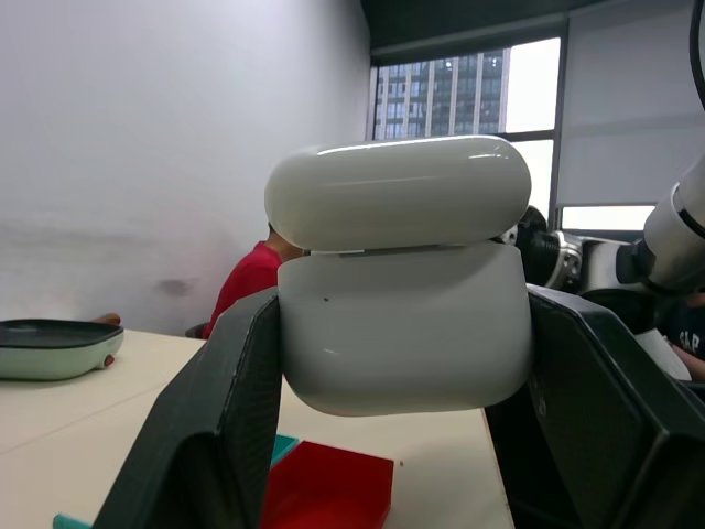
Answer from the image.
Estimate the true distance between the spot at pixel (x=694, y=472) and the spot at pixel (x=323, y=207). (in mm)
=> 67
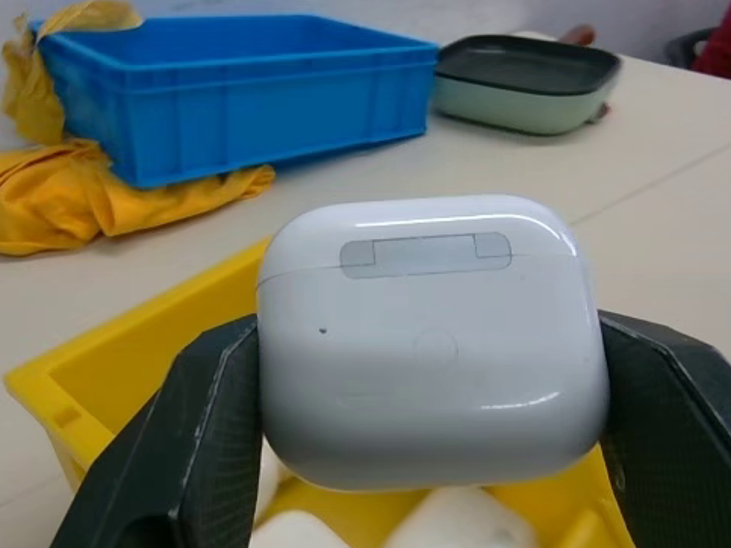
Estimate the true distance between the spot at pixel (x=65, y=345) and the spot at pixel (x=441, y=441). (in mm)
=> 181
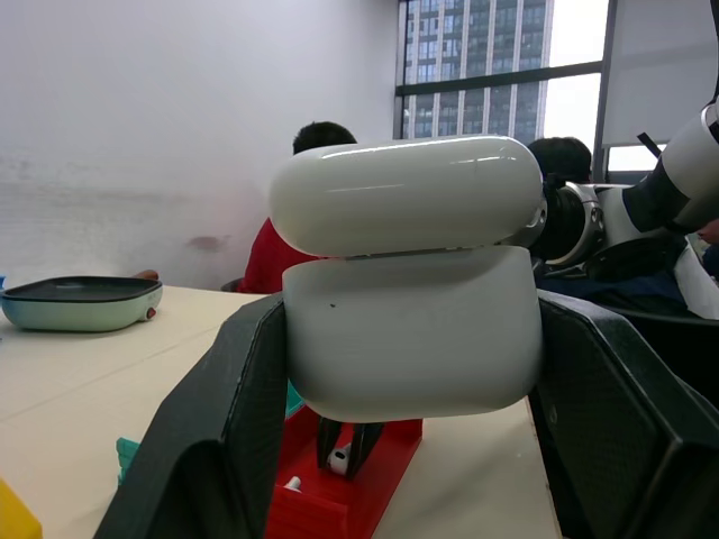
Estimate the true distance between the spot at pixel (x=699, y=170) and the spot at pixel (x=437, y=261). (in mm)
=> 305
